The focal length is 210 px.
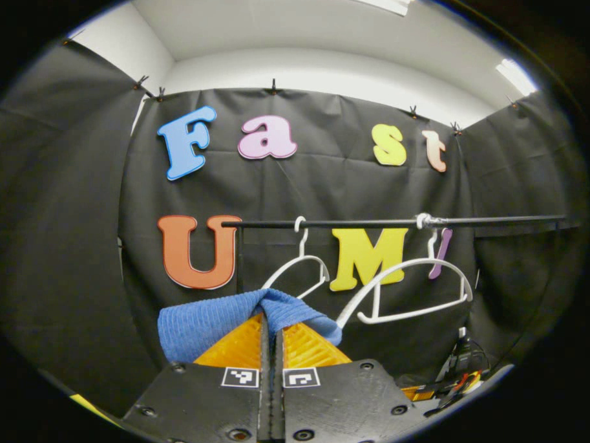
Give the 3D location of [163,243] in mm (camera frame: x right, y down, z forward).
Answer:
(-447, 86, 602)

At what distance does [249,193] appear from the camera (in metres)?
0.68

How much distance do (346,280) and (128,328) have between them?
82.6 centimetres

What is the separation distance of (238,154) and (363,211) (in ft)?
1.67

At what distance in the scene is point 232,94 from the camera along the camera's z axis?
69.7cm

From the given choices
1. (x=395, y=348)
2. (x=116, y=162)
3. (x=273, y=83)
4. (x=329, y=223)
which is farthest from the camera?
(x=395, y=348)

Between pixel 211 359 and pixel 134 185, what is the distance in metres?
0.76

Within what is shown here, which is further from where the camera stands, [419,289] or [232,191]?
[419,289]

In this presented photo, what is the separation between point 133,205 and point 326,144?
2.505 feet

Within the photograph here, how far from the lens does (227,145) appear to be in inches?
26.50

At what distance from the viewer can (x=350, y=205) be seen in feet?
2.39

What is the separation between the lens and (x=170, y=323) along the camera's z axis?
0.11 m

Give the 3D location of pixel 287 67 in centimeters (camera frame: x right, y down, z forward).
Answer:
(-1.3, -119.7, 104.4)

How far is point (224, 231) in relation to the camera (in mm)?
639

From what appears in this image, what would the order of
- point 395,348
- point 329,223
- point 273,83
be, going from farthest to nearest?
point 395,348 > point 273,83 > point 329,223

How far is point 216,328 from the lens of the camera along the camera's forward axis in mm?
116

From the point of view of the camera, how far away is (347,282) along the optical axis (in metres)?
0.71

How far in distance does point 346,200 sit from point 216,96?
2.385ft

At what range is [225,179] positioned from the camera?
0.66 metres

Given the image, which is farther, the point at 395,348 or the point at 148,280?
the point at 395,348

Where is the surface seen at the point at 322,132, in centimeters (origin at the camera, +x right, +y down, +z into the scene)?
(11.5, -40.1, 74.9)

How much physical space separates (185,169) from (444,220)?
29.79 inches

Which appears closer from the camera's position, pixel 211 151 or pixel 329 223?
pixel 329 223
